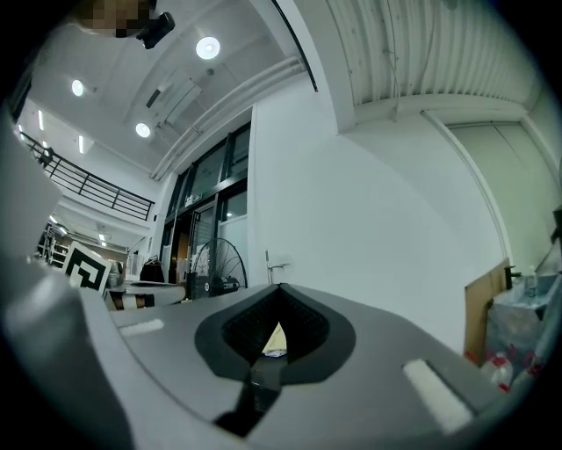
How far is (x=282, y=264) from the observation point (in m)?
1.064

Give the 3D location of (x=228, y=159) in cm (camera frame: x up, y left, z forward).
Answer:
(133.0, 113.8, 265.1)

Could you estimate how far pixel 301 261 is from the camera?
1.002 meters

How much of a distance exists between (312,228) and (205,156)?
3955mm

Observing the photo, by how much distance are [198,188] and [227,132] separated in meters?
1.621

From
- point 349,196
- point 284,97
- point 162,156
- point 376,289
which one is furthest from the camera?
point 162,156

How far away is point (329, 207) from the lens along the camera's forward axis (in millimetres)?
1023

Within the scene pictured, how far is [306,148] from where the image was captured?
1311mm

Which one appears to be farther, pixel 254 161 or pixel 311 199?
pixel 254 161

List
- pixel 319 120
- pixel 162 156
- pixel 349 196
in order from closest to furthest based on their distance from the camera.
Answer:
pixel 349 196
pixel 319 120
pixel 162 156

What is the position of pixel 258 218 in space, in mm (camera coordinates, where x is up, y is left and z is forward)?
(20, 222, 1315)

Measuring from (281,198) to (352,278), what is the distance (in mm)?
903

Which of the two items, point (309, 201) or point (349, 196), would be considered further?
point (309, 201)

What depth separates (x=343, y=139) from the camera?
1141 millimetres

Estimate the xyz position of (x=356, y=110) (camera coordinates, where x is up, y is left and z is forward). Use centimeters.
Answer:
(115.8, -79.1, 104.6)

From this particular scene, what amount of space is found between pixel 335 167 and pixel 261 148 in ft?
3.483

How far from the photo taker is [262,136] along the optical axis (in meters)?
1.763

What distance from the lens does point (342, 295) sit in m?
0.798

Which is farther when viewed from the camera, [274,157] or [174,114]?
[174,114]

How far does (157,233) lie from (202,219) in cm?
217.0

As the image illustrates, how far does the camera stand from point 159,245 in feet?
9.881

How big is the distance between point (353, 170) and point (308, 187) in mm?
422

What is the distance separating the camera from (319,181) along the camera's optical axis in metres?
1.133
